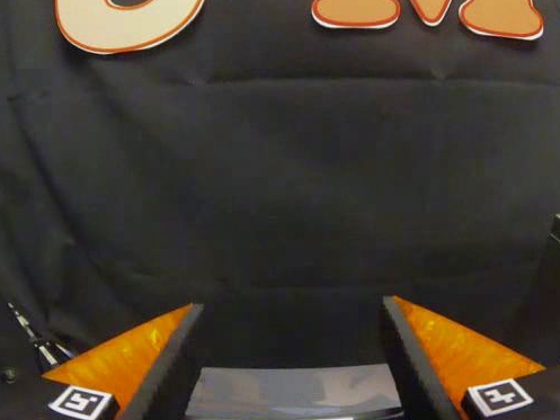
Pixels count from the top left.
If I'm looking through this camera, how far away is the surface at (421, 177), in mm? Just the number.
512
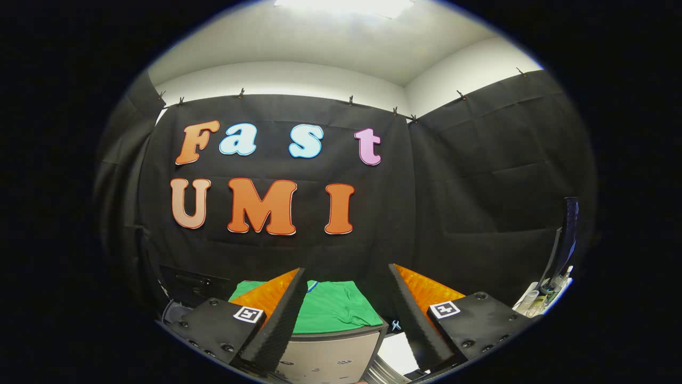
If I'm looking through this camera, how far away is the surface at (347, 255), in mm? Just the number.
874
